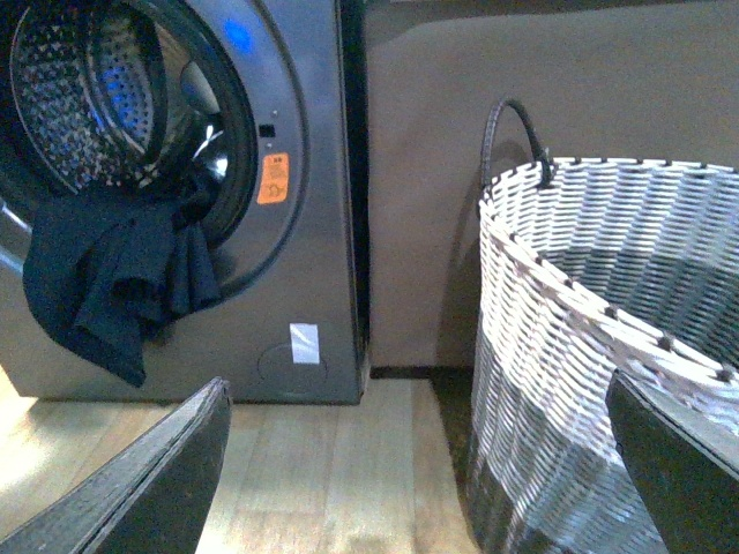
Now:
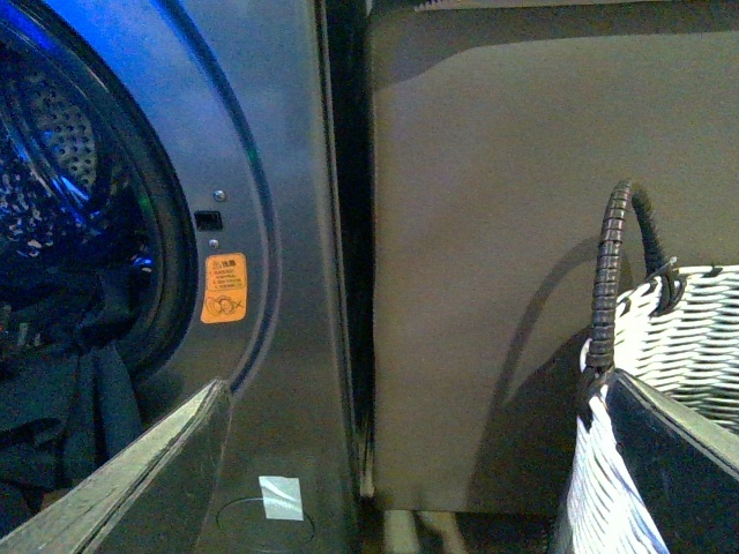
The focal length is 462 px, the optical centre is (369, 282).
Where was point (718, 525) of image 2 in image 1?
on the gripper
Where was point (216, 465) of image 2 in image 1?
on the gripper
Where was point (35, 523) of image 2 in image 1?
on the gripper
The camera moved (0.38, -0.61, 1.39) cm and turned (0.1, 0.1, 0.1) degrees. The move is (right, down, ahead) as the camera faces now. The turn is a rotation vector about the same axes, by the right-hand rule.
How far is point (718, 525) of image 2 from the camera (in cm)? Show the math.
Same point in image 1: it moves with the camera, so can't triangulate
Depth by eye: about 6.9 cm
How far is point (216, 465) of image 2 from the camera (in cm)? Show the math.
Same point in image 1: it moves with the camera, so can't triangulate
Depth by eye: about 9.3 cm
